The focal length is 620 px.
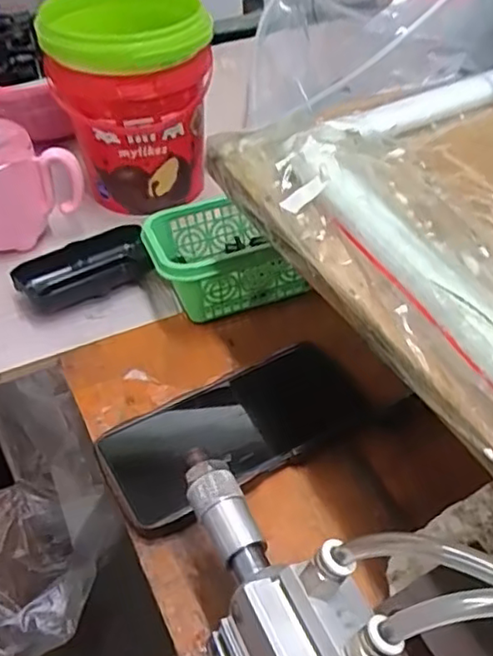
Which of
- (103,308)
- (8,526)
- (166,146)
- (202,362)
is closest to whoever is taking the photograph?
(202,362)

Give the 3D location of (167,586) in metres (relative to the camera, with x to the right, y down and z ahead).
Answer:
(-0.042, 0.140, 0.323)

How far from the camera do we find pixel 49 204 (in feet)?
1.797

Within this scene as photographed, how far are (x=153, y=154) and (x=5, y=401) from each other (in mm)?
426

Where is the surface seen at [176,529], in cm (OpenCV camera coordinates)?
(-4.0, 11.5, 34.5)

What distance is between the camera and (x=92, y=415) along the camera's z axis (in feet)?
1.358

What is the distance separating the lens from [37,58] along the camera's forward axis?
0.645 m

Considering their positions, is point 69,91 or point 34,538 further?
point 34,538

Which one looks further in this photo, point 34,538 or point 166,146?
point 34,538

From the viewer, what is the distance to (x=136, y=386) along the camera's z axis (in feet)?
1.413

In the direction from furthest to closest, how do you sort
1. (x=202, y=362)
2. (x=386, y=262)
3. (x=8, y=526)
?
(x=8, y=526) > (x=202, y=362) > (x=386, y=262)

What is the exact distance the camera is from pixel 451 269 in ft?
0.899

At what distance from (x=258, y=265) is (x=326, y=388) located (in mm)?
104

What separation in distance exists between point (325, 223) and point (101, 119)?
0.901ft

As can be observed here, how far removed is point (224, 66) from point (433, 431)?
623 millimetres

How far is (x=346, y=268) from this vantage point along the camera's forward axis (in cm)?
29.7

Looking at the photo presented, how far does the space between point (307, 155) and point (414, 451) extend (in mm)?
186

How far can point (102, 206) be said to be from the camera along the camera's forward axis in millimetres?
598

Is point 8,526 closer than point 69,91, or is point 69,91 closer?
point 69,91

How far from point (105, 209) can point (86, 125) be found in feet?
0.270

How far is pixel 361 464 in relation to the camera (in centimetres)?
37.8

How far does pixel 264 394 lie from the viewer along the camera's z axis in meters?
0.461

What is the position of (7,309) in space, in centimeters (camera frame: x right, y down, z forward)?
(-18.6, -1.2, 49.4)
